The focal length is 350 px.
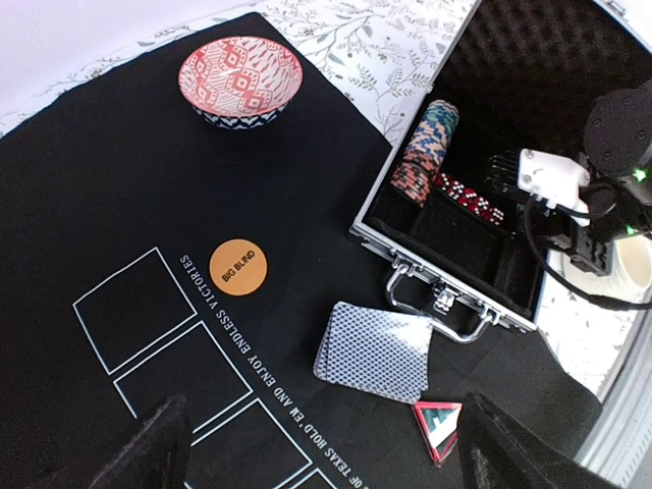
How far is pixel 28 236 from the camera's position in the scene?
0.838ft

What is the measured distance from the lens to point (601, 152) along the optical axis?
16.5 cm

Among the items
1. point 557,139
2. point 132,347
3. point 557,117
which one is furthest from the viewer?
point 557,139

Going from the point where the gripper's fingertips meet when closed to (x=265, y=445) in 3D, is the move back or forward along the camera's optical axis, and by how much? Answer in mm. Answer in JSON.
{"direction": "forward", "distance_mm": 145}

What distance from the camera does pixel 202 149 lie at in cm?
32.1

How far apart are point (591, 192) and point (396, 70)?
0.952ft

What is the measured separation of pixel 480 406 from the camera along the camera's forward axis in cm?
8.0

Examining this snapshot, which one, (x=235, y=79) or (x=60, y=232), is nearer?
(x=60, y=232)

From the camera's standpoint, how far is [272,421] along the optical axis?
0.812ft

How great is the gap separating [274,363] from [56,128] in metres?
0.35

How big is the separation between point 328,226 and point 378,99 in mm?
181

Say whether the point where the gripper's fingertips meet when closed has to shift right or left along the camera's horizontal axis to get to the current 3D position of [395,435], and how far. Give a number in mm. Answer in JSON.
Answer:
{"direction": "right", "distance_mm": 61}

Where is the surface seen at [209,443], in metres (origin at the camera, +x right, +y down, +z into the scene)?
(-0.089, 0.160, 0.231)

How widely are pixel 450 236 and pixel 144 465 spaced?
322 mm

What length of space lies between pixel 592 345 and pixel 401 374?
0.28 m

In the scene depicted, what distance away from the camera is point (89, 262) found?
262mm

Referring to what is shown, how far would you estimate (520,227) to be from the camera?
0.33 metres

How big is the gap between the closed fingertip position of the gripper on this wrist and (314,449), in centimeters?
19.0

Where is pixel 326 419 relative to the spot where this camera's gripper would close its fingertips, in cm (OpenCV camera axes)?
(0.2, 9.2, 16.1)

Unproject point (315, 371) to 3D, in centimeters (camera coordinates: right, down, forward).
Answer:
(-0.6, 9.8, 24.7)

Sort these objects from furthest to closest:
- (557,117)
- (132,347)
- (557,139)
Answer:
(557,139)
(557,117)
(132,347)

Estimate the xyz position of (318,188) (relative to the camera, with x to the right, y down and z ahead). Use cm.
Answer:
(-0.5, -4.9, 32.7)

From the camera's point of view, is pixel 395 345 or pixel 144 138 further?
pixel 144 138

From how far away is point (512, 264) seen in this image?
329 millimetres

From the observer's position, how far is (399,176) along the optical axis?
30.6 cm

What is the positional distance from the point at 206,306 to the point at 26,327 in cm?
17.9

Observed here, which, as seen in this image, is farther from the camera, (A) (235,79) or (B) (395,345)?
(A) (235,79)
